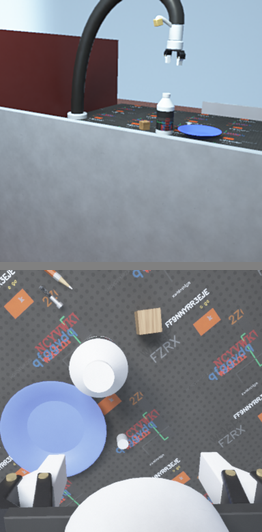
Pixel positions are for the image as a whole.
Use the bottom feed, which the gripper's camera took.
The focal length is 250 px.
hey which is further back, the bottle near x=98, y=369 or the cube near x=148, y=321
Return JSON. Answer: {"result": "cube"}
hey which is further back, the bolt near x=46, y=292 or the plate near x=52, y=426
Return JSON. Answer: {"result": "plate"}
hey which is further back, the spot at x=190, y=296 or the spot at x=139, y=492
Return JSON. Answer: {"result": "spot at x=190, y=296"}
